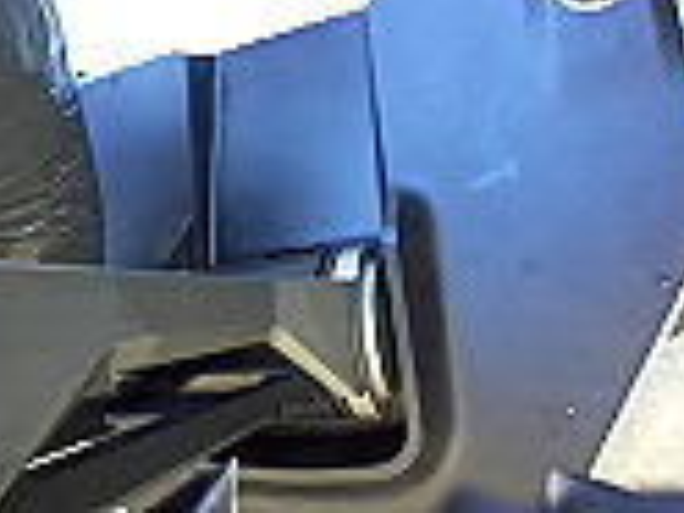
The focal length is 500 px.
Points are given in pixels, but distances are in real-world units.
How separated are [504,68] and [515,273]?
0.166 meters

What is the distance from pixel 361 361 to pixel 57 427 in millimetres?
200

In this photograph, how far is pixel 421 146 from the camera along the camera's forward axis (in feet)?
1.369

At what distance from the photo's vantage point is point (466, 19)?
0.422 m

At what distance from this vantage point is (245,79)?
0.526 meters

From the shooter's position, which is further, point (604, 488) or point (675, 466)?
point (675, 466)

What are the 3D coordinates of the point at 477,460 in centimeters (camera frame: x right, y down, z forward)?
(9.7, 14.8, 36.5)

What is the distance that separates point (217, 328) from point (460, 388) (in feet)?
0.731

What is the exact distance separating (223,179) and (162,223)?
0.251ft

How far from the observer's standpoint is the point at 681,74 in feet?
1.199

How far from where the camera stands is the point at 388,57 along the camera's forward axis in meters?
0.443

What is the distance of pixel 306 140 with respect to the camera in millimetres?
491

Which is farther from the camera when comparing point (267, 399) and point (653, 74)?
point (653, 74)

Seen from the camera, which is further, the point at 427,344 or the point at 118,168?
the point at 118,168

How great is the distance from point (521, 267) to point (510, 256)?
11mm

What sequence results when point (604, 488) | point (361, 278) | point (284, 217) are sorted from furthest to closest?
1. point (284, 217)
2. point (361, 278)
3. point (604, 488)

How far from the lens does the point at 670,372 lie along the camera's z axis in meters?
0.612

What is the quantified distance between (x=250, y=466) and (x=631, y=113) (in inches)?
15.59

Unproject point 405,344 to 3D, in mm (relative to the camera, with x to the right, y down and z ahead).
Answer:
(47, 66, 372)

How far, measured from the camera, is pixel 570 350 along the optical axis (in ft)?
1.195

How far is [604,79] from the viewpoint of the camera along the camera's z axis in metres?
0.382

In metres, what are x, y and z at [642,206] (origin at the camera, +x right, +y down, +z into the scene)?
(0.214, -0.036, 0.363)

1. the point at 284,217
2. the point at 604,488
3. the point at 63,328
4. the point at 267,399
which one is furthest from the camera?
the point at 284,217
